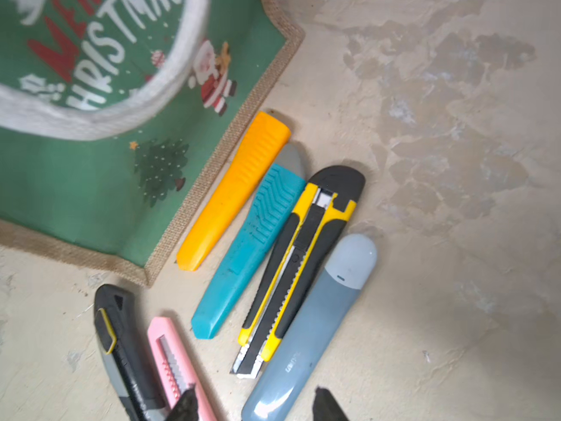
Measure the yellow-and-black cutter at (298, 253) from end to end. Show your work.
True size ≈ 16.8 cm
Edge pixels: (232, 373), (347, 166)
Size in pixels = sqrt((347 - 232)^2 + (373 - 166)^2) = 237 px
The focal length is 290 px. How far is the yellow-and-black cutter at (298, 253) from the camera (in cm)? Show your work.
Distance = focal length * true size / size in pixels = 290 * 16.8 / 237 = 20.6 cm
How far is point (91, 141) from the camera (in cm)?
17.7
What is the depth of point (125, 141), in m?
0.197
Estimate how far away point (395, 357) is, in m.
0.197
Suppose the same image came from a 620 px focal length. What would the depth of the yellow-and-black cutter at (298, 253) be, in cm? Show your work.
Distance = focal length * true size / size in pixels = 620 * 16.8 / 237 = 43.9 cm
